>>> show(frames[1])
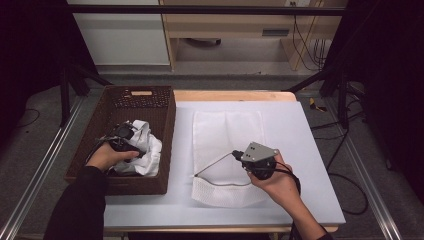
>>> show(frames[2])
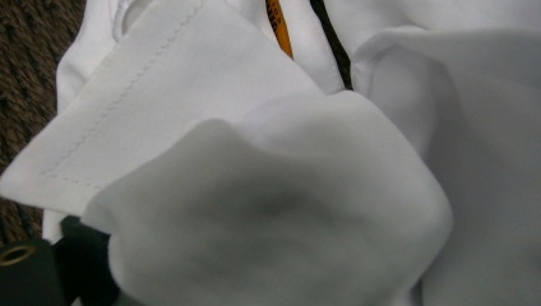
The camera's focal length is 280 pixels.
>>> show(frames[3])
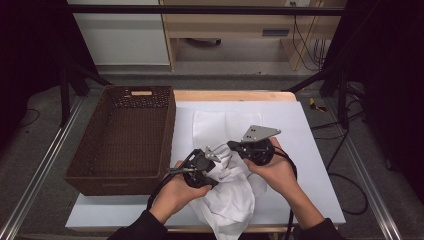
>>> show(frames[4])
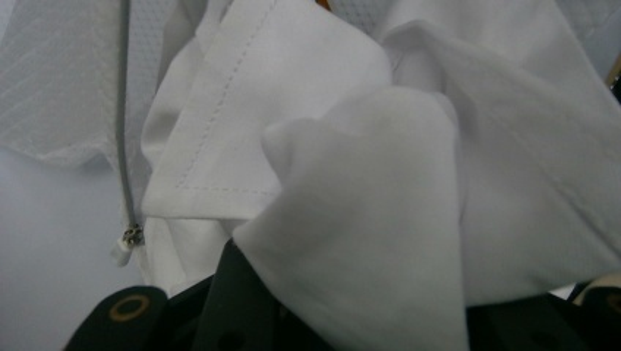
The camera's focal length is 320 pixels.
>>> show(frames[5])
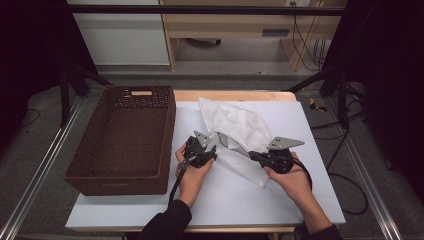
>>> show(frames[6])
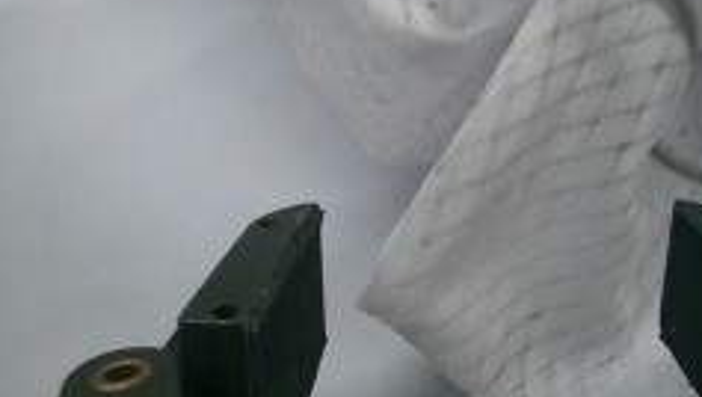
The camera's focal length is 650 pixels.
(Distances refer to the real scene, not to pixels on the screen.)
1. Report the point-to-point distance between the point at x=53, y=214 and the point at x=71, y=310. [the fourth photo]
5.6 cm
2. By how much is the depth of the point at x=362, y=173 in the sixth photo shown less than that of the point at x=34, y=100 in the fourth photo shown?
3.4 cm
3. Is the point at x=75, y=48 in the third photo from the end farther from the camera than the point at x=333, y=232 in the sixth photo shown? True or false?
true
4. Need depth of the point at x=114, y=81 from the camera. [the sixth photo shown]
20.9 cm
